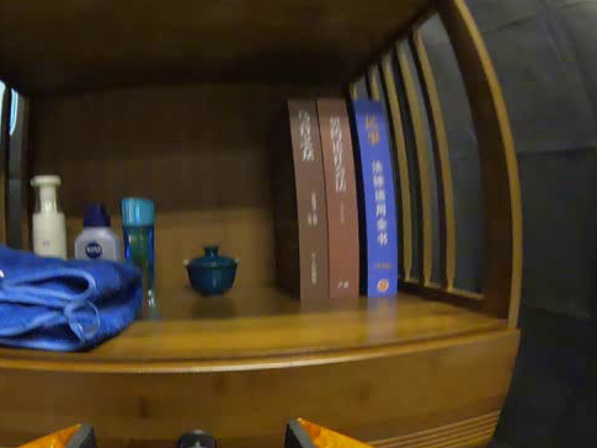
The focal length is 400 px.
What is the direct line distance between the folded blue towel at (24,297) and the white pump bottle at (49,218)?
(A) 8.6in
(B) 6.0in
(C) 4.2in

A

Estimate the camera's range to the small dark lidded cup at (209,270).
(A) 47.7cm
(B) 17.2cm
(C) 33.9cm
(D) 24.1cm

A

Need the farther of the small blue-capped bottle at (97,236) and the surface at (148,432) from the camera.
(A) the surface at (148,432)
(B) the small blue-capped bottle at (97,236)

B

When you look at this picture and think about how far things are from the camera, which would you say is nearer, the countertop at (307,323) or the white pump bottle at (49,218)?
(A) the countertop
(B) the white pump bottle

A

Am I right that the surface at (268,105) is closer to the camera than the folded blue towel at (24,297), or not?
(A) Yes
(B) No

B

